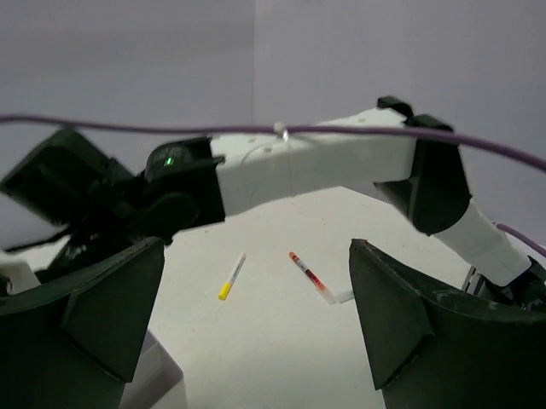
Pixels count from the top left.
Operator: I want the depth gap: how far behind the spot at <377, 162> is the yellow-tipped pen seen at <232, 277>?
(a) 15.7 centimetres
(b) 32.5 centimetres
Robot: (b) 32.5 centimetres
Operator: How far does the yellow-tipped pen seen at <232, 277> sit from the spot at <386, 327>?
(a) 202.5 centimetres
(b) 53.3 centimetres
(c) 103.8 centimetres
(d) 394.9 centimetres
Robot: (b) 53.3 centimetres
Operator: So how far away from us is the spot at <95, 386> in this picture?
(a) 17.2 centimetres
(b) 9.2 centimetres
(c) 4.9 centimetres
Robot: (b) 9.2 centimetres
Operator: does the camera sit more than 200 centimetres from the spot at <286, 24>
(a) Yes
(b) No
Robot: (b) No
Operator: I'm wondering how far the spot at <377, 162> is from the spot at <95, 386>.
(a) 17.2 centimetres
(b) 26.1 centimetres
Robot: (b) 26.1 centimetres
